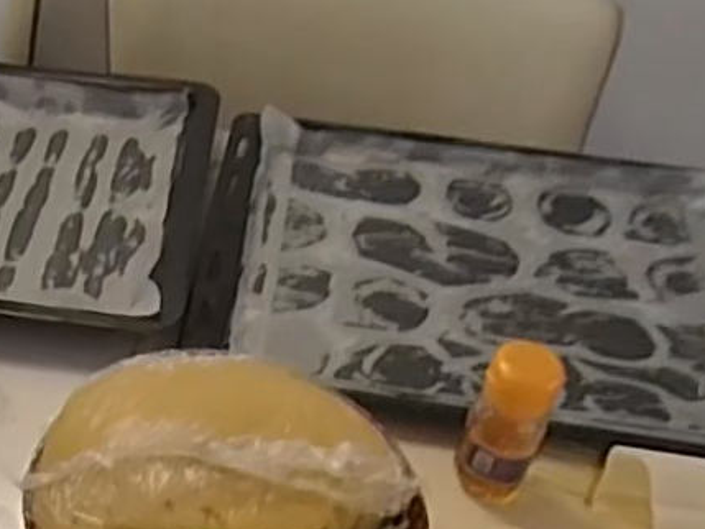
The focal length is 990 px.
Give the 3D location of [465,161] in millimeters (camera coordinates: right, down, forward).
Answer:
(83, -78, 792)

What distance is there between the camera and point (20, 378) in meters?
0.55

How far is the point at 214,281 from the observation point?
2.057ft

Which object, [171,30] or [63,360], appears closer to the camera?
[63,360]

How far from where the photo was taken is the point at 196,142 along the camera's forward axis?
2.406 ft

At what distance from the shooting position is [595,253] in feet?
2.44

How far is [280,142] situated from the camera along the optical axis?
77.2 cm

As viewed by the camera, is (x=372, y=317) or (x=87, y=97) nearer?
(x=372, y=317)

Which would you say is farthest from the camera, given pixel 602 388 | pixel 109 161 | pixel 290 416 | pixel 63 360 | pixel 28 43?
pixel 28 43

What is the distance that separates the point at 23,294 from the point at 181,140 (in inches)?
7.86

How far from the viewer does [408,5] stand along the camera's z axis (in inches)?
36.23

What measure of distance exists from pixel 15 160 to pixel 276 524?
0.40 m

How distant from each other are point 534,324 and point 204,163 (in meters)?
0.25

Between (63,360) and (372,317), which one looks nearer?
(63,360)

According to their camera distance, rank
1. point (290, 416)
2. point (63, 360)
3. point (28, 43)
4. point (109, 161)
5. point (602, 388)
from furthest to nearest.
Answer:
point (28, 43)
point (109, 161)
point (602, 388)
point (63, 360)
point (290, 416)

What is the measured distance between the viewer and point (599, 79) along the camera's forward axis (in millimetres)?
917

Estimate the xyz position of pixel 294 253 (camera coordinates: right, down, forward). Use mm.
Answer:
(-40, -7, 684)

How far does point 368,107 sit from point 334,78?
0.04 m

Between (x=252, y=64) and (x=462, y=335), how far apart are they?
384 millimetres

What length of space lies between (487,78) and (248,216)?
1.072 ft

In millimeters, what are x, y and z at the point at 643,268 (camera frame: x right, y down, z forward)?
(195, 4, 737)

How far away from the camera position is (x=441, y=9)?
3.021 ft

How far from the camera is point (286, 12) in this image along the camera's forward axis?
35.64 inches
